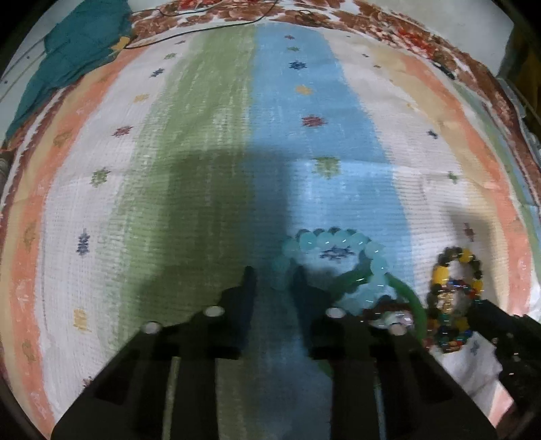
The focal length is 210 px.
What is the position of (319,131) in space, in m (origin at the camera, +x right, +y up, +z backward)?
(0.038, 0.078, -0.160)

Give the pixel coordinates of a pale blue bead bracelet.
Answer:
(338,257)

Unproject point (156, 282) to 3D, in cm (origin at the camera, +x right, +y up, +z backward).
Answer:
(-7.1, -3.5, -10.7)

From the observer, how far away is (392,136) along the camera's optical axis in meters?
0.165

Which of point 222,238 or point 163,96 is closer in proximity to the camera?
point 222,238

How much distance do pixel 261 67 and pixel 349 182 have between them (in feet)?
0.594

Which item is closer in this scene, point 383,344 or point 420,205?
point 383,344

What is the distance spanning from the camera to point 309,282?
0.384 feet

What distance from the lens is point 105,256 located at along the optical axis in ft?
0.352

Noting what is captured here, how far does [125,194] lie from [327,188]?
0.489 ft

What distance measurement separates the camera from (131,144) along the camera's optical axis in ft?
0.472

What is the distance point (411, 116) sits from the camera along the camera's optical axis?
7.27 inches

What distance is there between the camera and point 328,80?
0.641 feet

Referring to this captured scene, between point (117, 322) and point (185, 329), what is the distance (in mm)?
72

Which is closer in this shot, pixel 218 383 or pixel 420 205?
pixel 218 383

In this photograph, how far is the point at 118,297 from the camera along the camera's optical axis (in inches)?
3.90

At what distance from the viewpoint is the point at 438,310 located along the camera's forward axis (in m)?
0.108

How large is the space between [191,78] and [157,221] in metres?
0.180
